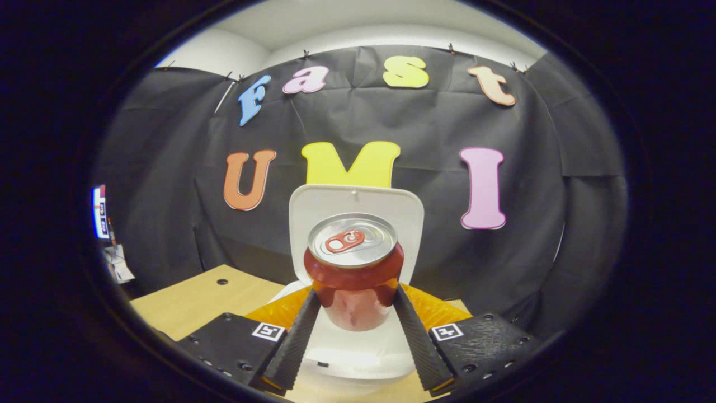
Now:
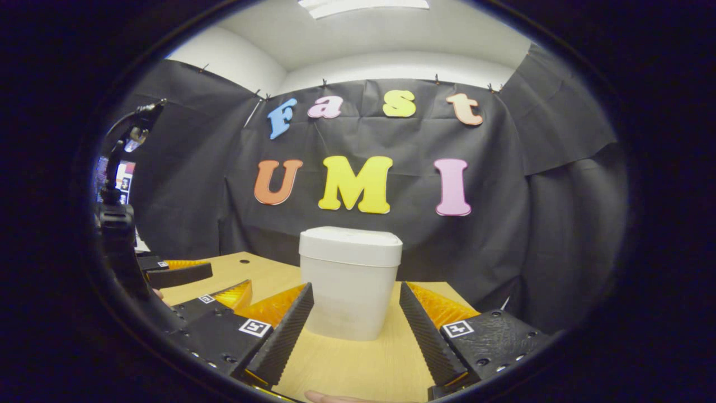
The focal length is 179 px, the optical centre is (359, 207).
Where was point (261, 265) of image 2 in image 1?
[239, 289]
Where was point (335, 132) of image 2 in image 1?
[318, 110]
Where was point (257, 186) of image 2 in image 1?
[226, 187]
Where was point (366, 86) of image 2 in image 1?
[360, 53]
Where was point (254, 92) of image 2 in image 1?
[225, 75]
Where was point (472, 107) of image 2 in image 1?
[500, 84]
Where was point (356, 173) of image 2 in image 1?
[347, 166]
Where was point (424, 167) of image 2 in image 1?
[444, 157]
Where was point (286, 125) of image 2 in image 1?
[257, 107]
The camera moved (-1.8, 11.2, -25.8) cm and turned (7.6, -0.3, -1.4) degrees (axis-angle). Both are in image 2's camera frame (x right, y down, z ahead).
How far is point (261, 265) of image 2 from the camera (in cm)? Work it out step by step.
In image 1: (239, 289)
Lens distortion: too large to triangulate
Depth ~ 73.0 cm
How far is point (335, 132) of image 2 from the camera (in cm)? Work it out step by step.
In image 1: (318, 110)
Lens distortion: too large to triangulate
Depth ~ 91.1 cm
